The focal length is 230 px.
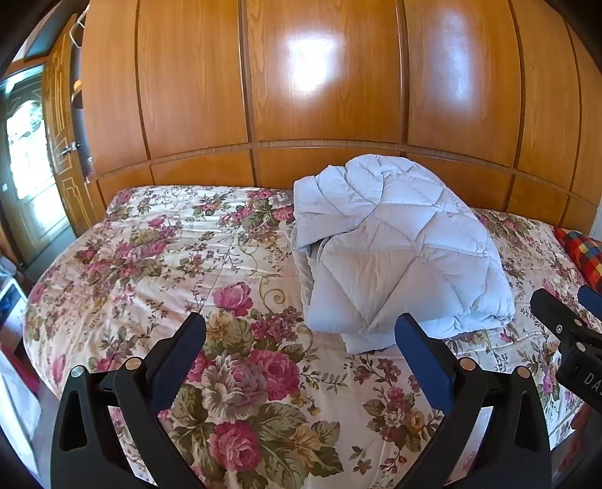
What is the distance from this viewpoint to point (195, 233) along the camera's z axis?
471mm

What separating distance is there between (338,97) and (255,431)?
24.40 inches

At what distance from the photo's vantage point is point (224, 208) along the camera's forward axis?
535mm

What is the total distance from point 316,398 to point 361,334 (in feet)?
0.258

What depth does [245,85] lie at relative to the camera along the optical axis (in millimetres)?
463

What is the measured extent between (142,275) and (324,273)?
338 millimetres

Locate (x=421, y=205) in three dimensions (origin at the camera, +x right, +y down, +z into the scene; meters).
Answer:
(0.159, -0.060, 0.273)

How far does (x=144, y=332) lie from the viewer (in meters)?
0.256

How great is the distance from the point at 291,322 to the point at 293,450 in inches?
6.18

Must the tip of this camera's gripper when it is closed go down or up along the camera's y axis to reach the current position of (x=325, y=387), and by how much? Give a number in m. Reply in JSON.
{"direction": "down", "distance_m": 0.100}

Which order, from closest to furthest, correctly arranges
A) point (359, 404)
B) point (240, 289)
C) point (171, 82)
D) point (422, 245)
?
point (359, 404)
point (422, 245)
point (240, 289)
point (171, 82)

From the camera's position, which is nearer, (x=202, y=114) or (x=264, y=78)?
(x=264, y=78)

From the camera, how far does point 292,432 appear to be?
0.163 m

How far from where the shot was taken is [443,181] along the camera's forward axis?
1.720ft

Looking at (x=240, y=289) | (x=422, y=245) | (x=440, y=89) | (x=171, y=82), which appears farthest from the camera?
(x=171, y=82)

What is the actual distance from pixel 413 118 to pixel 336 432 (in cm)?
61.6

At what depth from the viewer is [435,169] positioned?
1.676 feet

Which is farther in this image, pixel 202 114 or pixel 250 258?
pixel 202 114

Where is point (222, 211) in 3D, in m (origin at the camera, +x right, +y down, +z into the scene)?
(-0.186, -0.095, 0.530)

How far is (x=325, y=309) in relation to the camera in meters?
0.210

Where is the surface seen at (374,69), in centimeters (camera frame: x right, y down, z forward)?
(17.1, -42.4, 39.7)

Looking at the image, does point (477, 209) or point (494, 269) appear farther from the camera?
point (477, 209)

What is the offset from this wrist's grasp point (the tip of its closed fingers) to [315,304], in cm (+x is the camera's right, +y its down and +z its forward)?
(1.4, 1.5, 8.4)

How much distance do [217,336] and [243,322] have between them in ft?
0.127

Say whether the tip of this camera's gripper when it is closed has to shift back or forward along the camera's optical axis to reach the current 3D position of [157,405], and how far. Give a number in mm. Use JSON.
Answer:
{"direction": "back", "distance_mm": 76}

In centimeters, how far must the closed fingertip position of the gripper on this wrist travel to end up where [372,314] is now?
9.6

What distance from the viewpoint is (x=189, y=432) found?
0.514 feet
